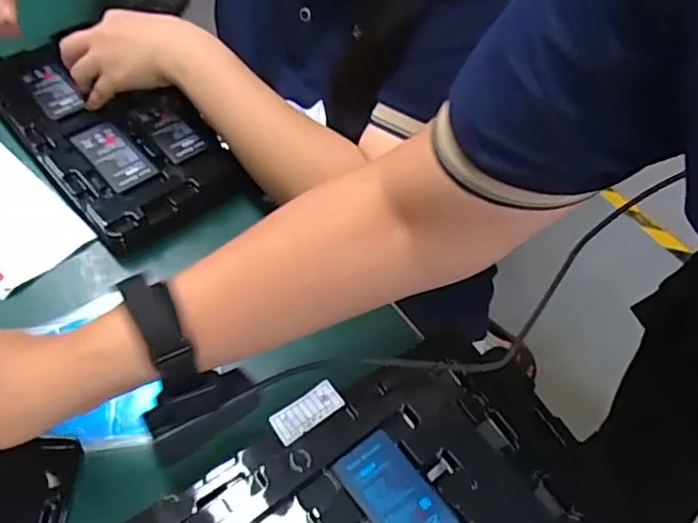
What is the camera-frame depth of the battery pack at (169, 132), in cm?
58.6
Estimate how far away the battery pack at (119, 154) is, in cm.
55.5
